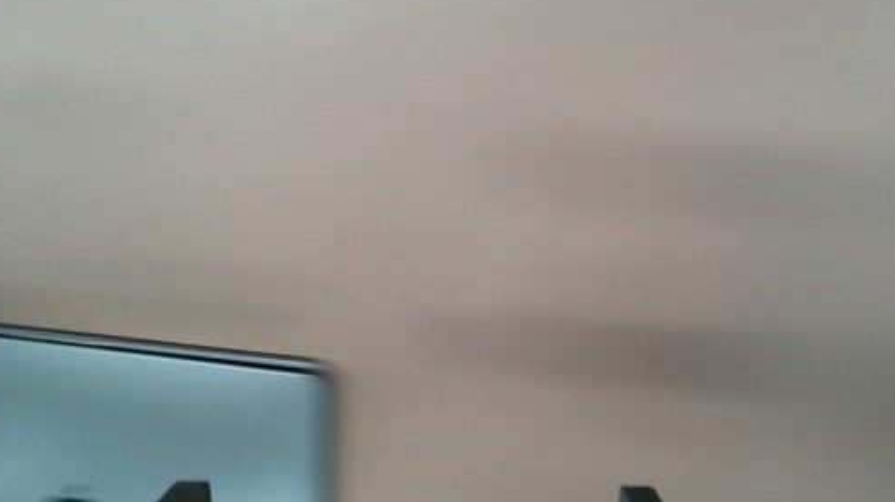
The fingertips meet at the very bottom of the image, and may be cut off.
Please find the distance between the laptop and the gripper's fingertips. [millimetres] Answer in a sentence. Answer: I estimate 339 mm.
